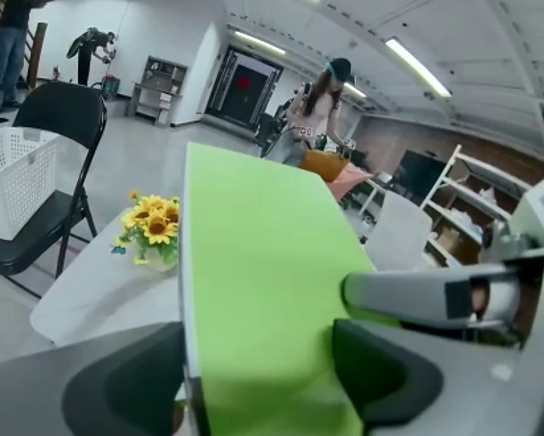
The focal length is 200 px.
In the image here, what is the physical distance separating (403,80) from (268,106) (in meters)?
3.774

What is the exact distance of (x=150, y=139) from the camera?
2580mm

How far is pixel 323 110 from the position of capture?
58.48 inches

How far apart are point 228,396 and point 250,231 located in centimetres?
8.2

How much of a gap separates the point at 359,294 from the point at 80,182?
738 mm

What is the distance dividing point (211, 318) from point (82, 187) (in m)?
0.695

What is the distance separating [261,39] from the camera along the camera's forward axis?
364.5cm

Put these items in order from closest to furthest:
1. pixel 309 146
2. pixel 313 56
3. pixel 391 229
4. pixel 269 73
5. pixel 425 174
pixel 391 229 → pixel 309 146 → pixel 425 174 → pixel 313 56 → pixel 269 73

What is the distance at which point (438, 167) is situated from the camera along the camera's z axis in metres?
2.809

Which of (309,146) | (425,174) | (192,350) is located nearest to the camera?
(192,350)

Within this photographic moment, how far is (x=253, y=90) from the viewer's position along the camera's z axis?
221.19 inches

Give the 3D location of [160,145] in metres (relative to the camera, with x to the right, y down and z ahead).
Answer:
(-1.598, -1.073, 2.560)

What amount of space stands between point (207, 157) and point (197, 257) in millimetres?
74

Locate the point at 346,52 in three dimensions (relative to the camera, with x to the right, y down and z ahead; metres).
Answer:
(1.543, -3.349, 3.286)

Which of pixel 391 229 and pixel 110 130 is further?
pixel 110 130

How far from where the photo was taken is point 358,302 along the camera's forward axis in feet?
0.366

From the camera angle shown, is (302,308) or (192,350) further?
(302,308)

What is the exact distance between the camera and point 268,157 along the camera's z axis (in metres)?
1.742

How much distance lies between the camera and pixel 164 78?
3150mm

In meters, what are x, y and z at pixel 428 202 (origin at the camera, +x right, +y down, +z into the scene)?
(2.357, -0.249, 2.618)

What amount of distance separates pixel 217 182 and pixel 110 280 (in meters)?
0.457

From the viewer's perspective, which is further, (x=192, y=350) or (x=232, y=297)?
(x=232, y=297)

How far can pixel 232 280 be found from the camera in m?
0.095
